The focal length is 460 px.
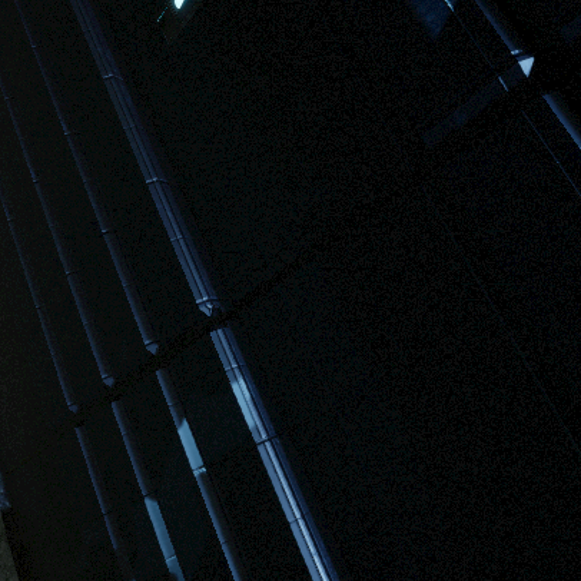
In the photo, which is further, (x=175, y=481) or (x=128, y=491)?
(x=128, y=491)

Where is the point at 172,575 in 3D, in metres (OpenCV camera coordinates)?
(-1.34, 3.21, 4.77)

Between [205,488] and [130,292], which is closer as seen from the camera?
[205,488]

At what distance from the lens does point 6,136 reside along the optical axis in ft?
22.0

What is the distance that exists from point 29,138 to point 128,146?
8.06 ft

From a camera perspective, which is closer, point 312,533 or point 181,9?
point 312,533

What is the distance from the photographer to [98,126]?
5.48 m

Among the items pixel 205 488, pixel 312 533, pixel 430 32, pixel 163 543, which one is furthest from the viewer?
pixel 163 543

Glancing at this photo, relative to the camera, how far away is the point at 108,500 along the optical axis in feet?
18.1

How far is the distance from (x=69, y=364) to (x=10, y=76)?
4.28 m

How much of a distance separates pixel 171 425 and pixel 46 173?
12.7 feet

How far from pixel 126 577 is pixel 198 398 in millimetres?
2736

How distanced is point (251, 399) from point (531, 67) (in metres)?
3.31

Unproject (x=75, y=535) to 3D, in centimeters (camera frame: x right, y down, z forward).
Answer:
(-316, 359, 615)

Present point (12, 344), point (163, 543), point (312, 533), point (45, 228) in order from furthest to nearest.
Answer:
point (12, 344) > point (45, 228) > point (163, 543) > point (312, 533)

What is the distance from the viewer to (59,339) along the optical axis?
5.96 m

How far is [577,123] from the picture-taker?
2998 millimetres

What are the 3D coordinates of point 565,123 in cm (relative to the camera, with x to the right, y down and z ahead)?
(163, -98, 299)

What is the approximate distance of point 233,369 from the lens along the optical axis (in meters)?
4.39

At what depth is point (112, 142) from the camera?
5.33 meters

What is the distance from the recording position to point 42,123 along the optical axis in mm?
6157

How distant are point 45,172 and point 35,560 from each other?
6055mm

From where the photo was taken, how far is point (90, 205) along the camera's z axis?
556 cm
